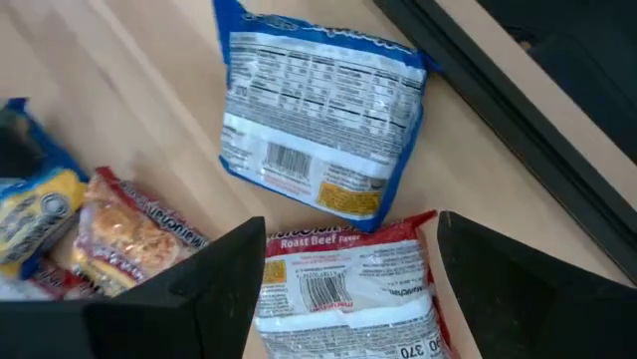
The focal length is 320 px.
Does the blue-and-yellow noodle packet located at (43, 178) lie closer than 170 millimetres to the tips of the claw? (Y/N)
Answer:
N
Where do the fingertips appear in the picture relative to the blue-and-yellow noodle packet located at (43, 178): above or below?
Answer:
below
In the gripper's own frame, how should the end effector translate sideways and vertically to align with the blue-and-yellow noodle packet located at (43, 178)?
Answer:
247 millimetres to the left; 39 millimetres down
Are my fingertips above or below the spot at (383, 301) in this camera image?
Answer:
above
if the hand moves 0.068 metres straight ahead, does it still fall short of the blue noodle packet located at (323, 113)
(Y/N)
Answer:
Y
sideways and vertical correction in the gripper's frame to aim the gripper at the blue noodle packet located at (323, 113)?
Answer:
7 millimetres to the left; 26 millimetres up
